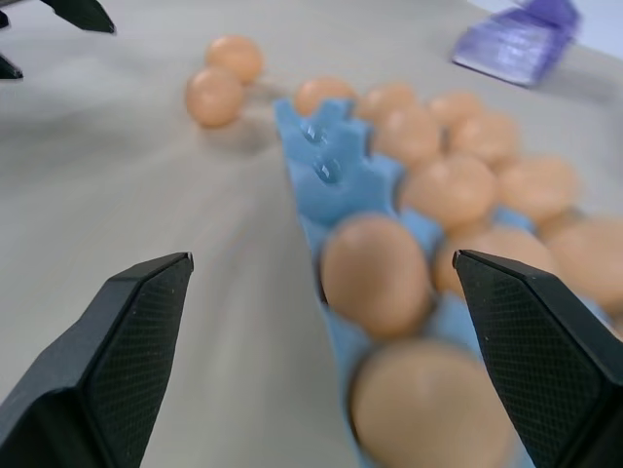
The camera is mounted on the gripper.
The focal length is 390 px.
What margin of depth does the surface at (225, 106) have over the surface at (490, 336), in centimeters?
approx. 19.4 centimeters

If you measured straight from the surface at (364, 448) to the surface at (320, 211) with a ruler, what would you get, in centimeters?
approx. 11.3 centimeters

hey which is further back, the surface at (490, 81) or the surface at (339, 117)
the surface at (490, 81)

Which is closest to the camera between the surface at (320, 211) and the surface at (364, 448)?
the surface at (364, 448)

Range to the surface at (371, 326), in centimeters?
approx. 14.6 centimeters

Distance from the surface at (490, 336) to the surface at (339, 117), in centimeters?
approx. 21.3 centimeters

